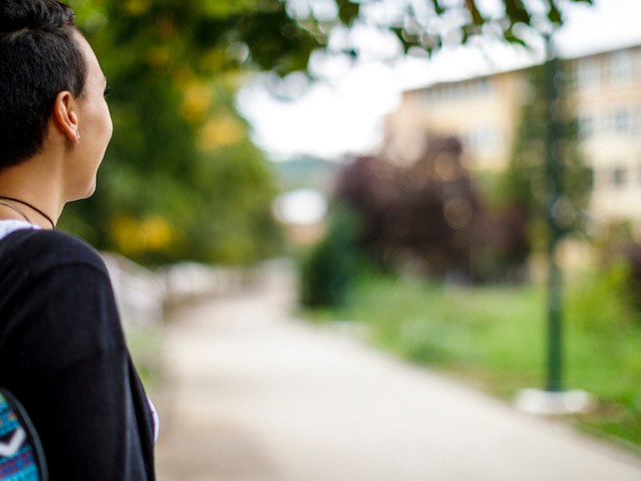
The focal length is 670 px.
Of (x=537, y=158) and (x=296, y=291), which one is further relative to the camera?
(x=537, y=158)

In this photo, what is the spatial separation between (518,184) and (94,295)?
170 feet

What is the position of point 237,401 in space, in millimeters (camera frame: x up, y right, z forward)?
(-2041, -1053, 8492)

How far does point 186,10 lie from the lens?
3.92m

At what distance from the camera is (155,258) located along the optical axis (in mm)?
19929

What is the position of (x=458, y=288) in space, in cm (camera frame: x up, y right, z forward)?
(-123, 354, 1739)

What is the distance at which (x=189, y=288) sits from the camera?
3291 cm

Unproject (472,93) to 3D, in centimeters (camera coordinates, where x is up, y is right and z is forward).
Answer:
(1371, 1411, 6300)

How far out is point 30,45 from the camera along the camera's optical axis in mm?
1099

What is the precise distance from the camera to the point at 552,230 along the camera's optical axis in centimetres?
797

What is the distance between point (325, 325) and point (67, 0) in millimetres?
15987

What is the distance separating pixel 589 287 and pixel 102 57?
23.5 feet

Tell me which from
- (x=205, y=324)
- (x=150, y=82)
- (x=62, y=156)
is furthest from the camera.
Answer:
(x=205, y=324)

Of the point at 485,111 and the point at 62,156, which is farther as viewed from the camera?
the point at 485,111

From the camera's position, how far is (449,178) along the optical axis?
31899 mm

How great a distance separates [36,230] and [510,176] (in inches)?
2055

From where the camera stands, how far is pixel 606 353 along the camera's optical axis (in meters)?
9.07

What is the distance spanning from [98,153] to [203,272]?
45.7 meters

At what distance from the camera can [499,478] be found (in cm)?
537

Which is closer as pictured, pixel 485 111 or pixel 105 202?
pixel 105 202

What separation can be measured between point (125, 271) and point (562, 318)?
25.6 ft

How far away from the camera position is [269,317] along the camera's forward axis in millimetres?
23056

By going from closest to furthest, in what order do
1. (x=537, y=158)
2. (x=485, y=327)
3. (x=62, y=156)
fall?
(x=62, y=156), (x=485, y=327), (x=537, y=158)
